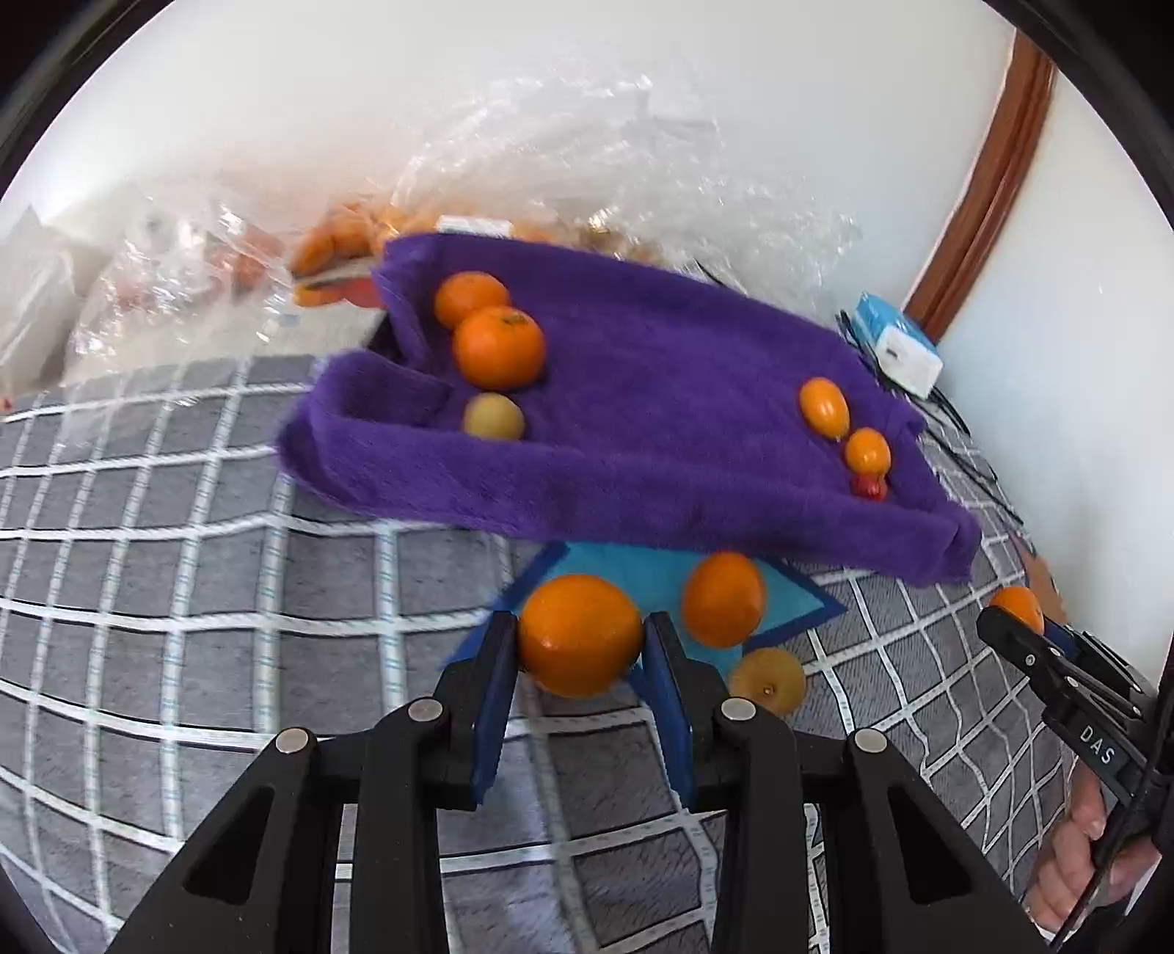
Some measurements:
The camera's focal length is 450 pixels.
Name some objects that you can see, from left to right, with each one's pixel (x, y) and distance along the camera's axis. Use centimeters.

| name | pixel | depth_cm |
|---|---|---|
| brown round fruit | [488, 415] | 16.9 |
| clear plastic bag | [587, 162] | 29.9 |
| blue star-shaped mat | [654, 580] | 17.1 |
| purple towel | [663, 412] | 23.1 |
| small red fruit | [866, 486] | 22.1 |

